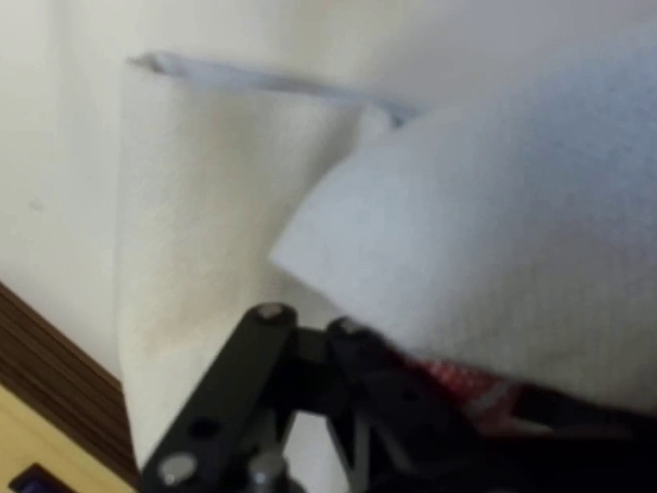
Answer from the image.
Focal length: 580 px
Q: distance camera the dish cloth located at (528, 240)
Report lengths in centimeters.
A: 11
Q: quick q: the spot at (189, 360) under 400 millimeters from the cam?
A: yes
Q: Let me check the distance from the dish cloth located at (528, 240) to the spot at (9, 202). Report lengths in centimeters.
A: 15
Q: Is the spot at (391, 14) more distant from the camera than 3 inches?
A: yes
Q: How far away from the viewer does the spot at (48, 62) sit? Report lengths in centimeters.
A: 16
